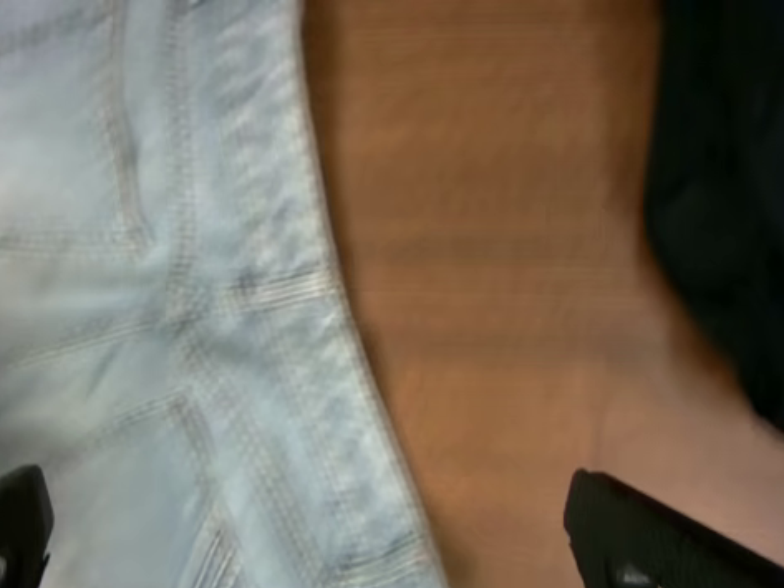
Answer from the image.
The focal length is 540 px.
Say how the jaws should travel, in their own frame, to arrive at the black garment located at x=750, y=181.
Shift 16.2 cm right, 2.7 cm up and 13.1 cm forward.
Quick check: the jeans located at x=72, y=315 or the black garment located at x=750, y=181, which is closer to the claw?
The black garment is closer.
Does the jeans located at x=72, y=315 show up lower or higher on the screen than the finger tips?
The jeans located at x=72, y=315 is higher in the photo.
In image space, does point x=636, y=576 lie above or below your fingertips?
In the picture, point x=636, y=576 is below the fingertips.
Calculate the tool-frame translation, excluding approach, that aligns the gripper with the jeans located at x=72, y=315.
To line the gripper up with the jeans located at x=72, y=315 in its own frame, it should move 14.7 cm left and 7.0 cm down.
